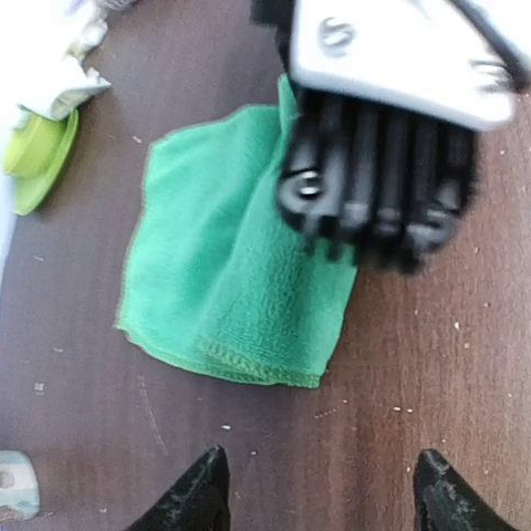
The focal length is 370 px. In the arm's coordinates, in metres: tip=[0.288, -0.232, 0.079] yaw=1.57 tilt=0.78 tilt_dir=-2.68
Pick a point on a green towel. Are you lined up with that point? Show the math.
Green towel: pixel (225, 299)
Where the gripper would land, going straight down: (384, 432)
Gap right in the image ~ -0.048 m
Gap up in the image ~ 0.055 m
Image right, in the arm's axes = (cos(yaw), sin(yaw)) = (cos(1.57), sin(1.57)) = (0.001, 1.000)
Image up, in the arm's axes = (-sin(yaw), cos(yaw)) = (-1.000, 0.001)
Move = gap right * image right + gap up * image up = -0.048 * (0.001, 1.000) + 0.055 * (-1.000, 0.001) = (-0.055, -0.048) m
Goal = tip + move = (0.288, -0.232) + (-0.055, -0.048) = (0.233, -0.280) m
Distance to move = sqrt((-0.055)**2 + (-0.048)**2) = 0.073 m
Lined up (within 0.02 m)? 0.073 >= 0.02, so no
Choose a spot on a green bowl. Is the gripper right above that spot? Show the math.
Green bowl: pixel (33, 146)
Where the gripper would land, going straight down: (384, 432)
Gap right in the image ~ -0.360 m
Gap up in the image ~ 0.247 m
Image right, in the arm's axes = (cos(yaw), sin(yaw)) = (cos(1.57), sin(1.57)) = (0.001, 1.000)
Image up, in the arm's axes = (-sin(yaw), cos(yaw)) = (-1.000, 0.001)
Move = gap right * image right + gap up * image up = -0.360 * (0.001, 1.000) + 0.247 * (-1.000, 0.001) = (-0.247, -0.360) m
Goal = tip + move = (0.288, -0.232) + (-0.247, -0.360) = (0.041, -0.592) m
Distance to move = sqrt((-0.247)**2 + (-0.360)**2) = 0.437 m
Lined up (within 0.02 m)? 0.437 >= 0.02, so no
